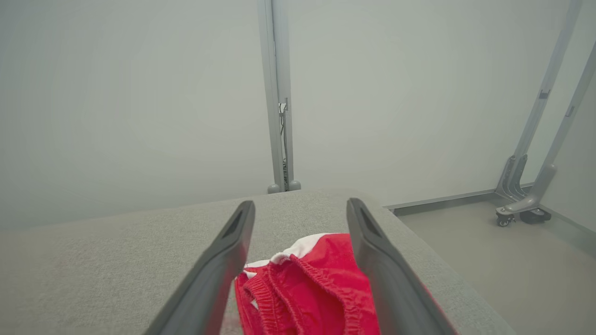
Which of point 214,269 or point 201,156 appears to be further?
point 201,156

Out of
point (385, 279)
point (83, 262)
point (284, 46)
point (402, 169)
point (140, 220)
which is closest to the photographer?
point (385, 279)

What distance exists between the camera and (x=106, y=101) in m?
0.551

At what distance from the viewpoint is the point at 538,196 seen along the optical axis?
0.804m

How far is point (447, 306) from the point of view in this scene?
20.2cm

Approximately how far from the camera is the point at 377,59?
62.6 centimetres

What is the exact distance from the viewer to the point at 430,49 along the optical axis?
64.0cm

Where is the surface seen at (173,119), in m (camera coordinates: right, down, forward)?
(-0.324, -0.123, 0.599)

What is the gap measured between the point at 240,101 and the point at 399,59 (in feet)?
1.496

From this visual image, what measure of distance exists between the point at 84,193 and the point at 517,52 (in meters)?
1.379

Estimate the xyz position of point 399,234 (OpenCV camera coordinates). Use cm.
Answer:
(12.9, 8.6, 28.7)

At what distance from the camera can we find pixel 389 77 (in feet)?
2.146

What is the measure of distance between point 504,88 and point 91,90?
1.202 metres

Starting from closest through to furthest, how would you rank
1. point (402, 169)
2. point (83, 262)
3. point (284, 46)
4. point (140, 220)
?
point (83, 262), point (140, 220), point (284, 46), point (402, 169)

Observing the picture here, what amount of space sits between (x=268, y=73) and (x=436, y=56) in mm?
483

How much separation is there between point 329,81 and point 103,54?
0.547m

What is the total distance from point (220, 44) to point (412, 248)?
1.891ft

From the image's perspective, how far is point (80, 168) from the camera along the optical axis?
0.605 metres

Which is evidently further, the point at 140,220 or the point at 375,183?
the point at 375,183

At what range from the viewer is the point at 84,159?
1.963 ft

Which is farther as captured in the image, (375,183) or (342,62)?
(375,183)

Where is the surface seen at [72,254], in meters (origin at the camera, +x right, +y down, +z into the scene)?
(-0.291, 0.115, 0.285)

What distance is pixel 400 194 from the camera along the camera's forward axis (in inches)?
33.46
